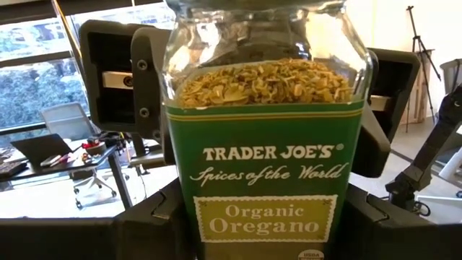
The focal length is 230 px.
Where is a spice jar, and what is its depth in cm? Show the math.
Position in the image: (267, 71)
Edge pixels: (170, 130), (358, 130)
Span in the image = 358 - 170 = 188 px
Real span: about 4.4 cm
Distance from the camera = focal length * real span / span in the image = 230 * 4.4 / 188 = 5.4 cm
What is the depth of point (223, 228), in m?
0.066
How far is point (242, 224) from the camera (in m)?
0.065
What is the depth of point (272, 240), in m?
0.067
